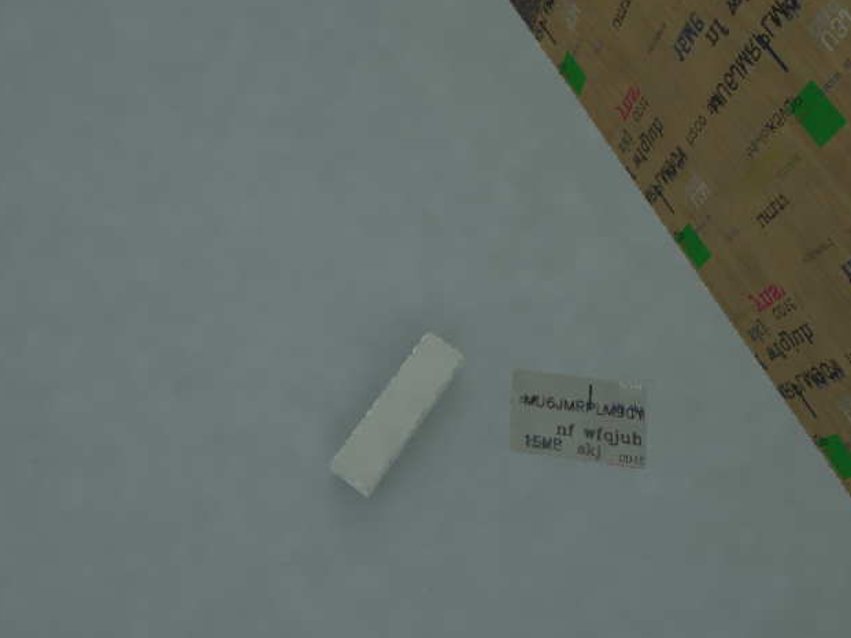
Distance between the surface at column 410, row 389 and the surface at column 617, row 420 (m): 0.137
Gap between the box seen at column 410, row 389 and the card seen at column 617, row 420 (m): 0.035
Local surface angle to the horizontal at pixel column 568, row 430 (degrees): 0
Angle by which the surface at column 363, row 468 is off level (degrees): 0
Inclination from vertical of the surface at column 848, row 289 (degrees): 0
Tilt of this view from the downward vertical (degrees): 19
